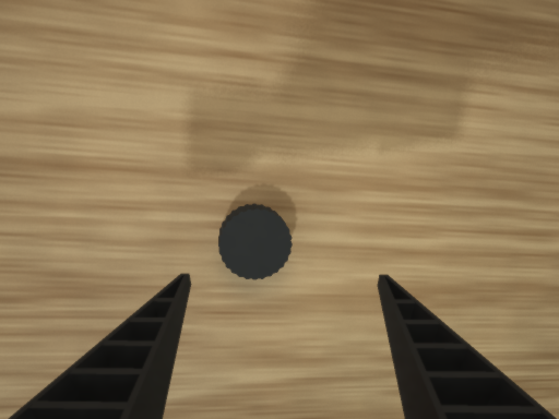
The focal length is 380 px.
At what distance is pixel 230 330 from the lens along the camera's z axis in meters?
0.207

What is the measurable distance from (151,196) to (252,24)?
0.313ft

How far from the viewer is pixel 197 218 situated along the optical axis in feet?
0.633

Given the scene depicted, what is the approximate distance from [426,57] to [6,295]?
9.44 inches

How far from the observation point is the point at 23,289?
0.186m

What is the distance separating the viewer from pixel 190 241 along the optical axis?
195 mm

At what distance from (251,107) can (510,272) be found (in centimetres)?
18.0

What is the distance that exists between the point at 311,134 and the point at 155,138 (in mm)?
76

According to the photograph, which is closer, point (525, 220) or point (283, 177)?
point (283, 177)

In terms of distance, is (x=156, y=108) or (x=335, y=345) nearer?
(x=156, y=108)

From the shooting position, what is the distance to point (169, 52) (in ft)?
0.578

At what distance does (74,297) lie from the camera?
0.191 m

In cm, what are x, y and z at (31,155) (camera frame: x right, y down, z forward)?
(-11.4, -2.5, 17.5)

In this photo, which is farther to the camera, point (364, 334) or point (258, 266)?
point (364, 334)

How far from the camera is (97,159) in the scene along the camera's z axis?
180mm

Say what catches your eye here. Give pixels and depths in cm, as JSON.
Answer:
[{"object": "cap", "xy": [254, 241], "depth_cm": 18.5}]

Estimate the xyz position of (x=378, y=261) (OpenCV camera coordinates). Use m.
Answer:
(0.055, 0.029, 0.213)

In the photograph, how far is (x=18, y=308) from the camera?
188 millimetres
